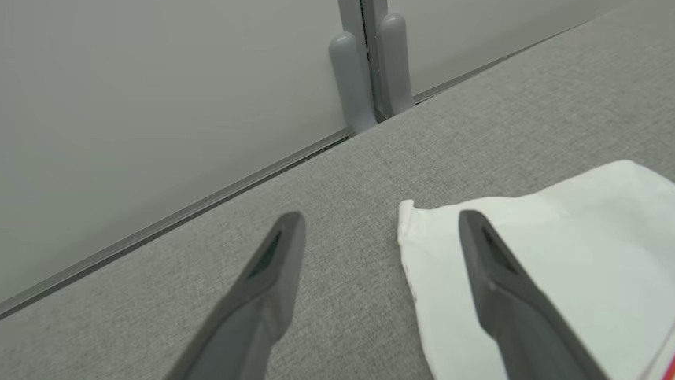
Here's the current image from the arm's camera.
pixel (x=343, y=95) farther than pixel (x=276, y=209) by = 0.33 meters
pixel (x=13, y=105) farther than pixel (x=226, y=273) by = 0.19 meters
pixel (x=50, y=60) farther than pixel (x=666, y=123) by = 0.18 meters
